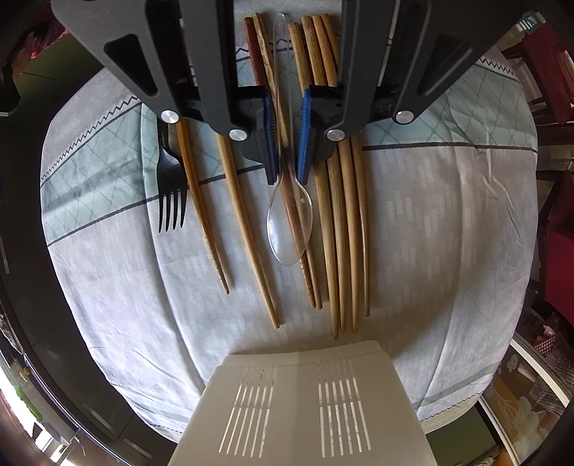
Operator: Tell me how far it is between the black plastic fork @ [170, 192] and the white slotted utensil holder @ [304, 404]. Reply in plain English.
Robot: The white slotted utensil holder @ [304, 404] lies at a distance from the black plastic fork @ [170, 192] of about 16.7 cm.
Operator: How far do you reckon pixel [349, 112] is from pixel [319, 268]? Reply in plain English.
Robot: Measured in 3D, the distance from pixel [349, 112] to pixel [319, 268] is 10.3 cm.
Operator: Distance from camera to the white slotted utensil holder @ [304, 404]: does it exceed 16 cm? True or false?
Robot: false
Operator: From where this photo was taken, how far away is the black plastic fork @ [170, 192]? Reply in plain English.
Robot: The black plastic fork @ [170, 192] has a depth from the camera of 14.1 cm.
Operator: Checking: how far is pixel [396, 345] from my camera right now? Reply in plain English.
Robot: The picture puts pixel [396, 345] at a depth of 15.6 cm.
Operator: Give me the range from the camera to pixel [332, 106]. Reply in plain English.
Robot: From where the picture was taken, pixel [332, 106] is about 6.9 cm away.
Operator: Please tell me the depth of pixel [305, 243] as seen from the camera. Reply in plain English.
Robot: Along the camera's viewing axis, pixel [305, 243] is 13.9 cm out.
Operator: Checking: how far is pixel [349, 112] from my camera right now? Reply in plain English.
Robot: In this image, the depth of pixel [349, 112] is roughly 6.6 cm.
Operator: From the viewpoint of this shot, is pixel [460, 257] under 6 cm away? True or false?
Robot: false
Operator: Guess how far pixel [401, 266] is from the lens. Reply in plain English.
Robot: The distance between the lens and pixel [401, 266] is 14.3 cm.
